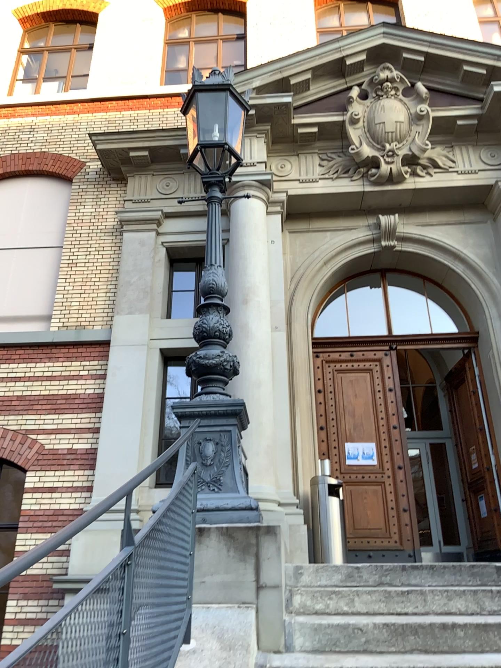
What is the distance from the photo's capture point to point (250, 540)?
9.82 feet

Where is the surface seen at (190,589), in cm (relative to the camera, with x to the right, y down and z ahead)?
(-26, 115, 242)

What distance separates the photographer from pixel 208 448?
11.2ft

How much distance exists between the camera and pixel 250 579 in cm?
285

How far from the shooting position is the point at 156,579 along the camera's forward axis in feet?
6.92

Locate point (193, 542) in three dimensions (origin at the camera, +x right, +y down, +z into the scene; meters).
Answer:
(-0.30, 1.16, 2.98)

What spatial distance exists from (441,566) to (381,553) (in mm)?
377

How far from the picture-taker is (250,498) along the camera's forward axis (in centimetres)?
320

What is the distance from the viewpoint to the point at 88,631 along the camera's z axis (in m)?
1.47

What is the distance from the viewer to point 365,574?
3377mm

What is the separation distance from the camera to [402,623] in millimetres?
2719

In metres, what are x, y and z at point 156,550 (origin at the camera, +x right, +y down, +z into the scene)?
(-0.36, 0.87, 2.16)

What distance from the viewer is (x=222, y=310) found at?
3971 mm

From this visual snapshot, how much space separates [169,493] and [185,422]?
3.79ft
